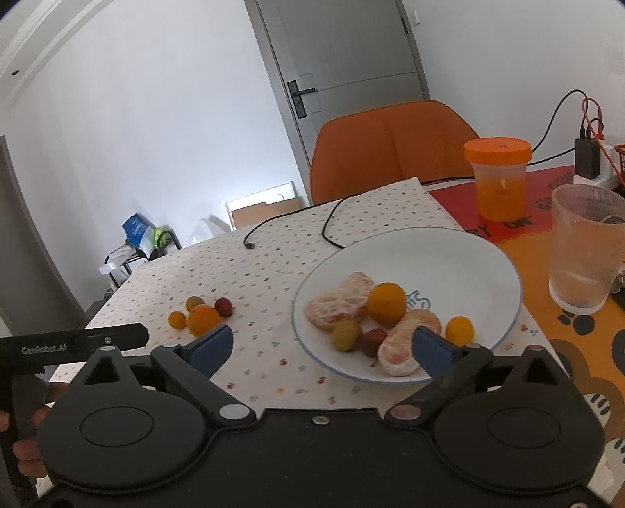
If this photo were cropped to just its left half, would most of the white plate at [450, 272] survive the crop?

no

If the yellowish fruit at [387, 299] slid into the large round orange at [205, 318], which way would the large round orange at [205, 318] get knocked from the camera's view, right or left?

left

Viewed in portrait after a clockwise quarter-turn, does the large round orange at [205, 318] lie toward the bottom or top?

top

